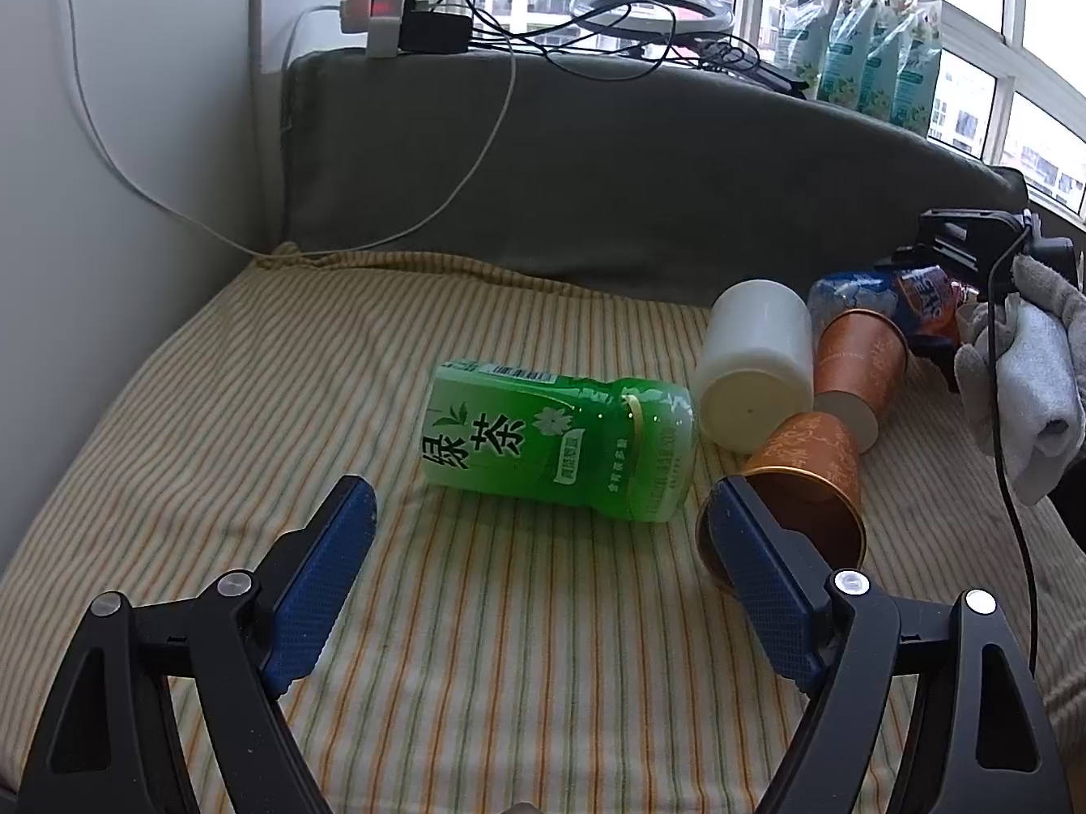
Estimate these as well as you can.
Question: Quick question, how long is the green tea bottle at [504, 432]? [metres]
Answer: It's 0.114 m long.

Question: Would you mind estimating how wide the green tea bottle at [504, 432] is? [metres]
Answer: Approximately 0.055 m.

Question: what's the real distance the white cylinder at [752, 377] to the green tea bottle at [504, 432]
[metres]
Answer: Straight line: 0.130 m.

